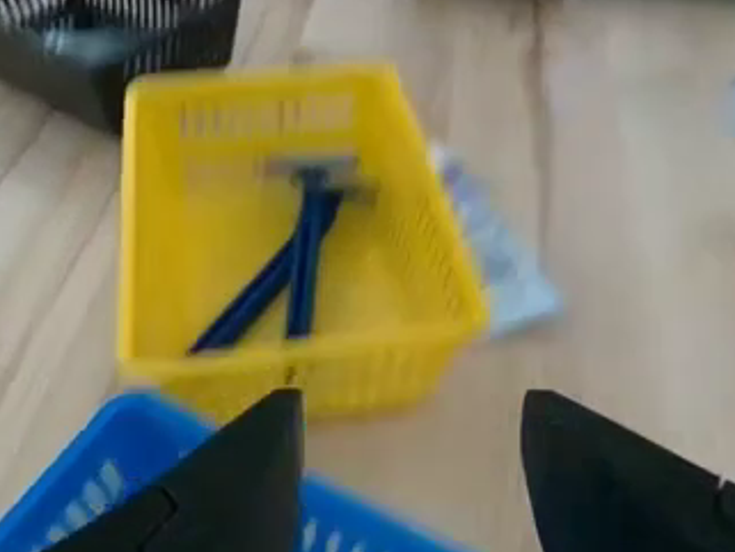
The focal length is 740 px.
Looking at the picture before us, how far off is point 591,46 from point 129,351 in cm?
35.3

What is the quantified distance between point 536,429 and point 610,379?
200 mm

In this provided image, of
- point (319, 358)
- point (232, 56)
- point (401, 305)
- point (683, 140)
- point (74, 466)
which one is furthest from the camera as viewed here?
point (232, 56)

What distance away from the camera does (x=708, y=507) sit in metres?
0.068

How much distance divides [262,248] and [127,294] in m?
0.098

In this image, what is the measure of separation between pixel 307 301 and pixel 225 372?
0.236 feet

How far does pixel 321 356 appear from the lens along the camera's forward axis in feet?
0.742

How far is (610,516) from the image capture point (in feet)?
0.253

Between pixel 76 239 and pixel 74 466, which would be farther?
pixel 76 239

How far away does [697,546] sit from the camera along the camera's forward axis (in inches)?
2.44

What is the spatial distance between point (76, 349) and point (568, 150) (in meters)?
0.254

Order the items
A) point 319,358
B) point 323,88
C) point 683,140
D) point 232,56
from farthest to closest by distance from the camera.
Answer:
point 232,56 > point 683,140 > point 323,88 > point 319,358

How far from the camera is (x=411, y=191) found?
290 mm

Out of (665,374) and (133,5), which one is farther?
(133,5)

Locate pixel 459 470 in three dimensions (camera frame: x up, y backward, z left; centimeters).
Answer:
(-6.7, -25.5, -3.1)

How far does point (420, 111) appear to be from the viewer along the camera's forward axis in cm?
40.1

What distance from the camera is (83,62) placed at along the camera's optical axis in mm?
336

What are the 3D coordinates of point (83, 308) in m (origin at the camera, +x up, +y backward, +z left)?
(-0.013, -0.299, 0.116)

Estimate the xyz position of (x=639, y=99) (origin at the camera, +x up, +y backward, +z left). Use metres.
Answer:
(0.097, -0.416, -0.150)

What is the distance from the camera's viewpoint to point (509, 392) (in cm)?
27.9

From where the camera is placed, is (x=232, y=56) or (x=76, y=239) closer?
(x=76, y=239)

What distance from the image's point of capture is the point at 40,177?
35.5cm

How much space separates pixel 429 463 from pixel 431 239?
8.0 centimetres
